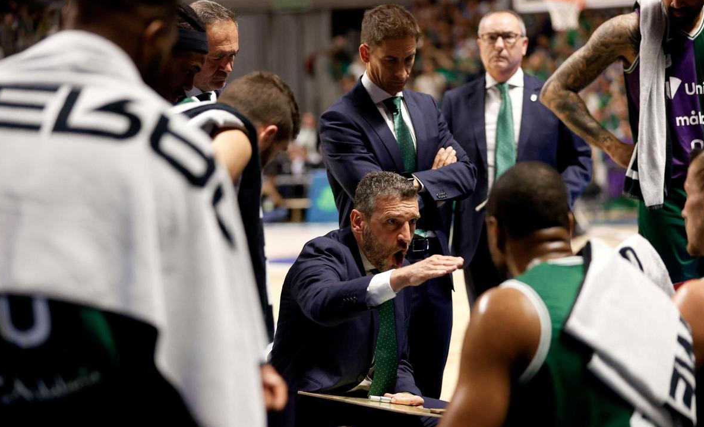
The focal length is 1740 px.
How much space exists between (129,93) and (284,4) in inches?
1550

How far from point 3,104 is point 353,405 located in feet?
10.7

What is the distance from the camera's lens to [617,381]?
369 cm

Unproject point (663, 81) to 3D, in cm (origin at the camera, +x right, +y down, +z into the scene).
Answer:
(126, -53, 701)

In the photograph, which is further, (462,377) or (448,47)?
(448,47)

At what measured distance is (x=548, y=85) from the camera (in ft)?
26.0

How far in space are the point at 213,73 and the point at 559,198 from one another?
3128 millimetres

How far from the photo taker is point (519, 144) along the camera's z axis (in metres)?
9.81

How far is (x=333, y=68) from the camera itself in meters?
41.5

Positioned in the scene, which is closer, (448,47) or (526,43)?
(526,43)

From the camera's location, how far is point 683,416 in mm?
3849

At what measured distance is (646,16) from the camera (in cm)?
695

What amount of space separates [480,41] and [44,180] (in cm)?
775

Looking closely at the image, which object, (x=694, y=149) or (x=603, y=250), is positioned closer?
(x=603, y=250)

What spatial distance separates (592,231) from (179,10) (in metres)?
21.6

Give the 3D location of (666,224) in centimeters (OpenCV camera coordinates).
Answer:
(127, 4, 700)

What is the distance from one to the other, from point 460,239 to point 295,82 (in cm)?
3513

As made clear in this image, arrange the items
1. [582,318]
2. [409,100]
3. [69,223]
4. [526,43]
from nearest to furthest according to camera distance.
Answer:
[69,223] < [582,318] < [409,100] < [526,43]

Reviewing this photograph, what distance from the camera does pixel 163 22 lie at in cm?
322

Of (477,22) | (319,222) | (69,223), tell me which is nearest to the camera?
(69,223)

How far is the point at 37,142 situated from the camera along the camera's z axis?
9.54 feet

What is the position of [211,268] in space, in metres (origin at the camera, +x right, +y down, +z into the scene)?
(-0.24, 0.09, 2.94)

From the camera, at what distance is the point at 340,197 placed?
8.13 meters
